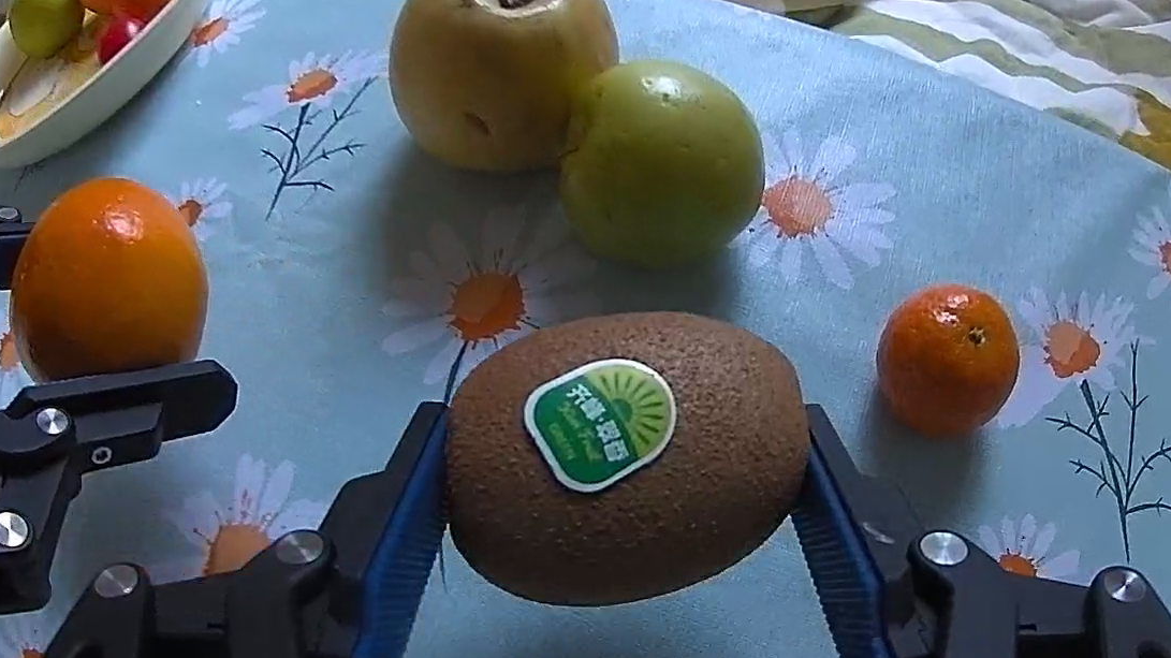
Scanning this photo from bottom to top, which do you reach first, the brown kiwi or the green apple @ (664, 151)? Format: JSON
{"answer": "the brown kiwi"}
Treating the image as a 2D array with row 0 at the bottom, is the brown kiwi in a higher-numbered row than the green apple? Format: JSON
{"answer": "no"}
